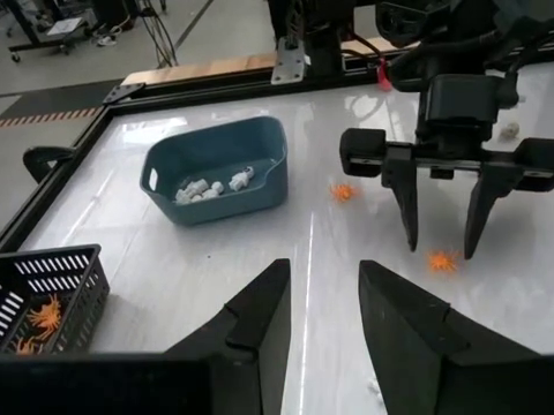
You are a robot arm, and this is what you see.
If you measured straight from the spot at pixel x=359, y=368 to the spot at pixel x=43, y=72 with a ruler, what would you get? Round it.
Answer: 407 centimeters or so.
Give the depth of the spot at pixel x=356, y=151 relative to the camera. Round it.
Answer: That's 32 centimeters.
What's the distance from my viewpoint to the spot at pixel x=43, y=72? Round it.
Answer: Estimated at 344 centimeters.
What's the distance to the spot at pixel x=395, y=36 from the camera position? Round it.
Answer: Around 35 centimeters.
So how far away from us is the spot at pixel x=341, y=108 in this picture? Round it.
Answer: Depth: 53 centimeters.
